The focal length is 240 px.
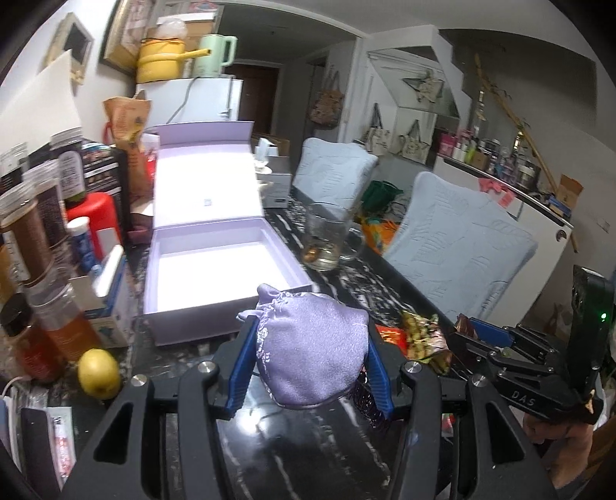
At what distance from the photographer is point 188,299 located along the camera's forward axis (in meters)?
0.324

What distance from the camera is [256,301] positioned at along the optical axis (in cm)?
28.5

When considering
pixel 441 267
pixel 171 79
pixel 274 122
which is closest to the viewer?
pixel 441 267

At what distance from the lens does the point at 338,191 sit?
84.7 cm

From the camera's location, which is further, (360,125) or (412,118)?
(412,118)

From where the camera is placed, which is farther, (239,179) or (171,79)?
(171,79)

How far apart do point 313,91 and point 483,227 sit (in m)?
3.022

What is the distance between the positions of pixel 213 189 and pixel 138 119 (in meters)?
0.225

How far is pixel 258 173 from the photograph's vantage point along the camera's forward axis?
1.686 ft

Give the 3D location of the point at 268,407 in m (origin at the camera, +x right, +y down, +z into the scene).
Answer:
(-0.041, 0.159, 0.216)

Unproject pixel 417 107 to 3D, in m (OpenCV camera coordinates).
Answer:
(1.225, -1.694, 2.010)

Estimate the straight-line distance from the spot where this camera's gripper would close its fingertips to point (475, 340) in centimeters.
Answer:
15.3

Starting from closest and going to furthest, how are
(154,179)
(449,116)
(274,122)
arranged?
(154,179)
(449,116)
(274,122)

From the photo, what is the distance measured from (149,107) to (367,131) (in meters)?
2.094

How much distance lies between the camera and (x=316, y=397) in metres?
0.086

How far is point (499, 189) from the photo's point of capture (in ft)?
3.537

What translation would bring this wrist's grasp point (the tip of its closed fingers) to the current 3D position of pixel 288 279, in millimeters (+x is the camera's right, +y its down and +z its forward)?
(-30, -3, 259)

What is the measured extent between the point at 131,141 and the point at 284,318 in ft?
1.512

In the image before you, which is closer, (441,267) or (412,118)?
(441,267)

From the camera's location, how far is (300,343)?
0.095m

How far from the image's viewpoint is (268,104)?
329.4cm

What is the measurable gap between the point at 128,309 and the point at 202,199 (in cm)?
26.0

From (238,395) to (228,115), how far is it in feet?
2.883

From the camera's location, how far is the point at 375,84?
170.5cm

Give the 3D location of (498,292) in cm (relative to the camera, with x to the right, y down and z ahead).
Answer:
(50.5, 8.6, 46.8)

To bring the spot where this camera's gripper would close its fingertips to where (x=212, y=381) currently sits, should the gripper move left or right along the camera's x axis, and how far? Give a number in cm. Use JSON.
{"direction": "left", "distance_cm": 3.2}

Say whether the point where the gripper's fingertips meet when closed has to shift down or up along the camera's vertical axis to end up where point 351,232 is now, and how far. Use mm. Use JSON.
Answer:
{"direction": "up", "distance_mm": 84}
